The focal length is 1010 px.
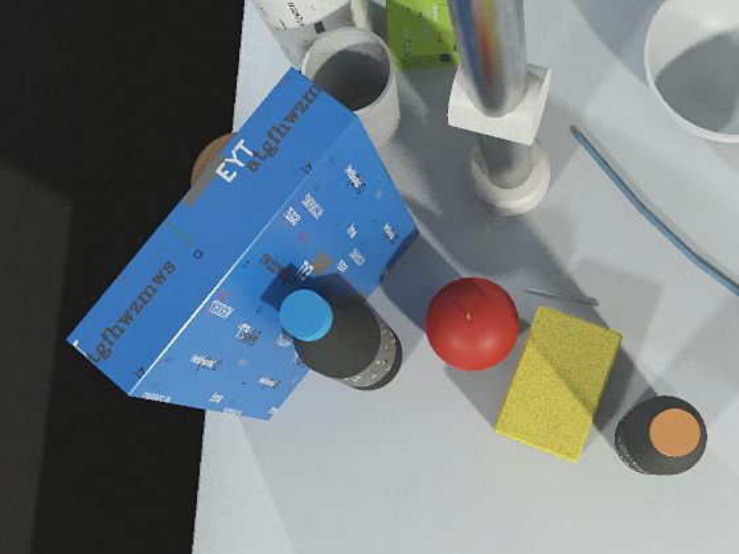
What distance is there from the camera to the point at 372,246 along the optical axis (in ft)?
2.517

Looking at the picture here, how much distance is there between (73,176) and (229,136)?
0.387m

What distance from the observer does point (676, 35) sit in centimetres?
83.3

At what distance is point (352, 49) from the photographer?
2.660 ft

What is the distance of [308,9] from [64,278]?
44.9 cm

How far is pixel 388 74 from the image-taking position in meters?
0.821

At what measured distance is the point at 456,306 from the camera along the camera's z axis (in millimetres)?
774

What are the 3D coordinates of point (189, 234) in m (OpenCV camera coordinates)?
(-0.103, -0.024, 0.579)

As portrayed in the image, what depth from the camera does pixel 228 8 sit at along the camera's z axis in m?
1.552

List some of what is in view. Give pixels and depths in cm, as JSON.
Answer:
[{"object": "box", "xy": [247, 257], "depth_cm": 57.8}]

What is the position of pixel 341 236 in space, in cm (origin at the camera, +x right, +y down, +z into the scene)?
(-1.9, -2.8, 69.1)

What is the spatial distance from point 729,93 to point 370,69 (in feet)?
0.983

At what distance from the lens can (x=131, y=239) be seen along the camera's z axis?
4.037 feet

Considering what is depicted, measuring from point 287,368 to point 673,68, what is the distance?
1.334ft

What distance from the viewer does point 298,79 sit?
58.6 centimetres
